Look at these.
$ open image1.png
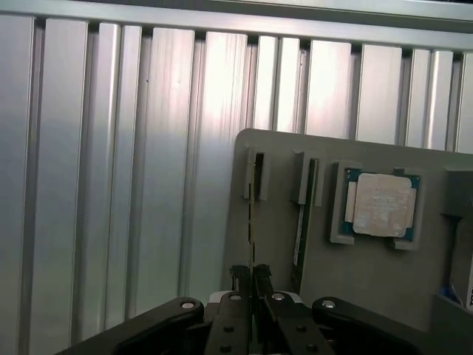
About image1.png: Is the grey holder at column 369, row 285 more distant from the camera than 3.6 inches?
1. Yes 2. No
1

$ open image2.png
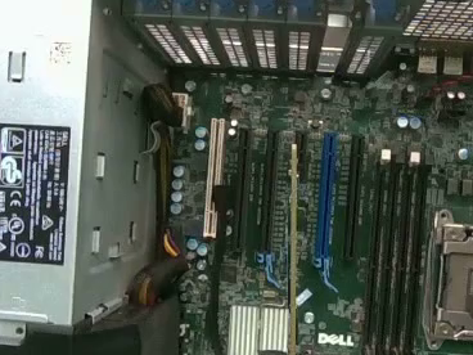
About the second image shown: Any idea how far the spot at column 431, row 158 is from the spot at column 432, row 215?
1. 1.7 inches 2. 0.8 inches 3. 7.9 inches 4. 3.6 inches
1

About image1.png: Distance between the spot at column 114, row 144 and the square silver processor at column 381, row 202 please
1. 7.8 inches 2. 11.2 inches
1

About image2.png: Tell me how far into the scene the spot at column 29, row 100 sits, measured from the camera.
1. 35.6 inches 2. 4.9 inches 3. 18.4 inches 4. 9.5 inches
4

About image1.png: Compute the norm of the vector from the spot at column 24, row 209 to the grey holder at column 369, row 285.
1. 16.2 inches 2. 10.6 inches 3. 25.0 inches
2

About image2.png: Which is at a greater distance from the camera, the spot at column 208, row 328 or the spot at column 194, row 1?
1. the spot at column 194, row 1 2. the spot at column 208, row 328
2

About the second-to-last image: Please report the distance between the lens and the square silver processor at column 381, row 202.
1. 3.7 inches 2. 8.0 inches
2

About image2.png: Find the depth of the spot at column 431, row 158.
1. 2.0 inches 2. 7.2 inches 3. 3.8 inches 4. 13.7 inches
4

